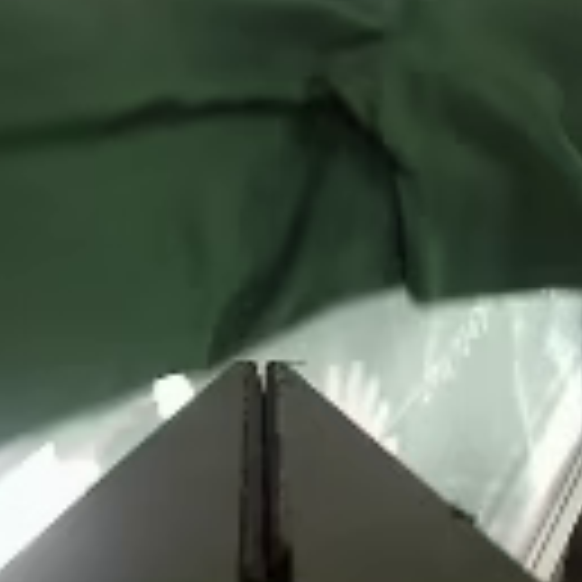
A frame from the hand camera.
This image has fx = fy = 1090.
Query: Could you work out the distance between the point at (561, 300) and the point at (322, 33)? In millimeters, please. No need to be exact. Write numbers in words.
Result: Three hundred sixty millimetres.
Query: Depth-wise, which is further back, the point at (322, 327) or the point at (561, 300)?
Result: The point at (561, 300).
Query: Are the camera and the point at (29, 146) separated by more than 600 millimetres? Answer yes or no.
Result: No.
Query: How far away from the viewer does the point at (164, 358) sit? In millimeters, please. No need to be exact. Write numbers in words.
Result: Three hundred sixty-one millimetres.
